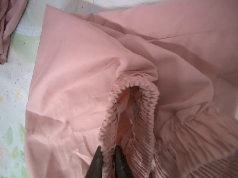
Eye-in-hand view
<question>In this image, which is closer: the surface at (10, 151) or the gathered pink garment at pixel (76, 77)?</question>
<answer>It's the gathered pink garment at pixel (76, 77).</answer>
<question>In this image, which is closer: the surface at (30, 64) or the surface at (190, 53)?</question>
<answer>It's the surface at (190, 53).</answer>
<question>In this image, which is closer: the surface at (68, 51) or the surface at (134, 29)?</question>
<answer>It's the surface at (68, 51).</answer>
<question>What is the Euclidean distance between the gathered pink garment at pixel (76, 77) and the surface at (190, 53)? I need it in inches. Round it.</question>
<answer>approx 5 in</answer>
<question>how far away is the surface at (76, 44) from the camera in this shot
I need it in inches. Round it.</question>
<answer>Close to 4 in.</answer>
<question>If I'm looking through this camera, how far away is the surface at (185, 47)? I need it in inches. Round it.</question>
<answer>That's 5 in.</answer>
